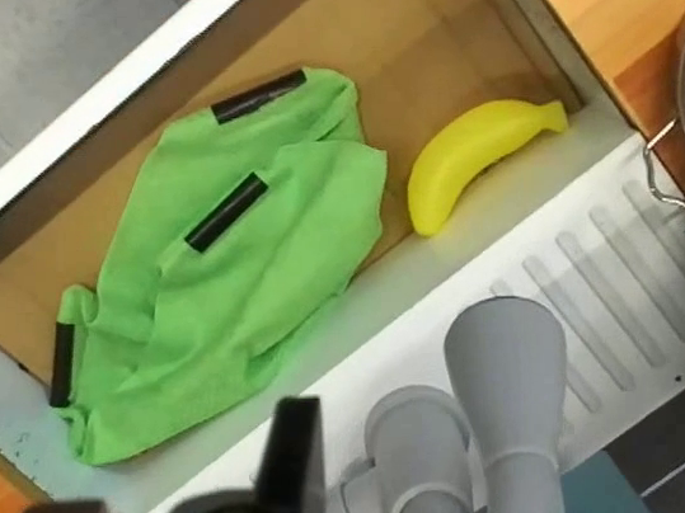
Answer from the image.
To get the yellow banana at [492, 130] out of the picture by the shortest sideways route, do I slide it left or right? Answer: Right.
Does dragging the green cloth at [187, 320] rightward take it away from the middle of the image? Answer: No.
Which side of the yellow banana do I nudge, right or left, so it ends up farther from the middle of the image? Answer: Left.
